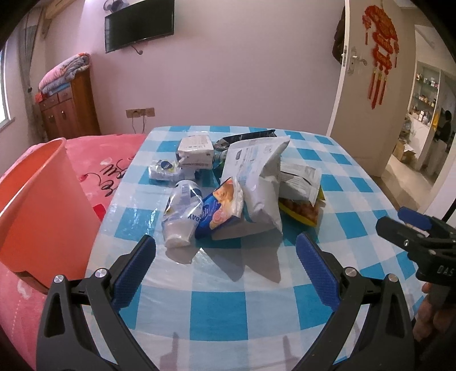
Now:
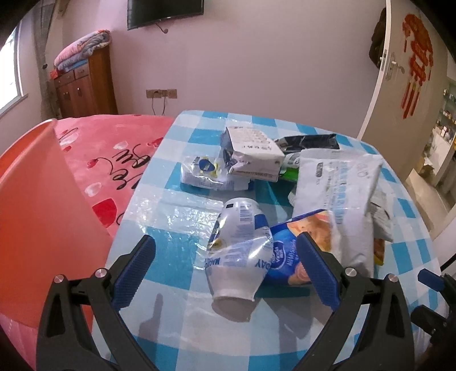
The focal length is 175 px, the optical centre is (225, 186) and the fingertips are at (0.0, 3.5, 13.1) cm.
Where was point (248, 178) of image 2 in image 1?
[193, 169]
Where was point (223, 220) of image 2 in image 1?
[173, 196]
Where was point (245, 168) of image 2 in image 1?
[186, 161]
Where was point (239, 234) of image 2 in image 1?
[181, 202]
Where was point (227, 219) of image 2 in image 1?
[175, 194]
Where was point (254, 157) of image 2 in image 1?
[191, 153]
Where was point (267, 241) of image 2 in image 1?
[199, 204]
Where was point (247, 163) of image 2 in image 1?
[186, 157]
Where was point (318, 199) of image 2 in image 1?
[234, 173]
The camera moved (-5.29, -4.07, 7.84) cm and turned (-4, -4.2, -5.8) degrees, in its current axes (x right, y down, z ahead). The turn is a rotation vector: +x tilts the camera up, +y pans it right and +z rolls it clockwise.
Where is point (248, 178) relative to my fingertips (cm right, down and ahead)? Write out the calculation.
In image 1: (193, 169)
Lens distortion: small
Without the rotation = (193, 169) rotated by (4, 4.2, 5.8) degrees = (208, 154)
Parallax in x = 208 - 248 = -40 px
Pixels from centre = 208 - 225 = -17 px
Depth = (focal length · move right - pixels from centre · move ahead) / parallax = (175 · (-5.29) - (-17) · 7.84) / (-40) = (-925.75 - (-133.28)) / (-40) = -792.47 / (-40) = 19.8 cm
Right of the camera = (x - centre x) · depth / focal length = (248 - 225) · 19.8 / 175 = 2.6 cm
Down from the camera = (y - centre y) · depth / focal length = (178 - 186) · 19.8 / 175 = -0.9 cm
From the fingertips = (right, down, depth) - fingertips = (2.6, -0.9, 19.8) - (0.0, 3.5, 13.1) = (2.6, -4.4, 6.7) cm
Would the fingertips close on that exact spot? no
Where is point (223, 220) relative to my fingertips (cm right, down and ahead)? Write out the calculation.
In image 1: (173, 196)
Lens distortion: small
Without the rotation = (173, 196) rotated by (4, 4.2, 5.8) degrees = (187, 179)
Parallax in y = 179 - 220 = -41 px
Pixels from centre = 179 - 186 = -7 px
Depth = (focal length · move down - pixels from centre · move ahead) / parallax = (175 · (-4.07) - (-7) · 7.84) / (-41) = (-712.25 - (-54.88)) / (-41) = -657.37 / (-41) = 16.0 cm
Right of the camera = (x - centre x) · depth / focal length = (223 - 225) · 16.0 / 175 = -0.2 cm
Down from the camera = (y - centre y) · depth / focal length = (220 - 186) · 16.0 / 175 = 3.1 cm
From the fingertips = (right, down, depth) - fingertips = (-0.2, 3.1, 16.0) - (0.0, 3.5, 13.1) = (-0.2, -0.4, 2.9) cm
Would the fingertips close on that exact spot? no
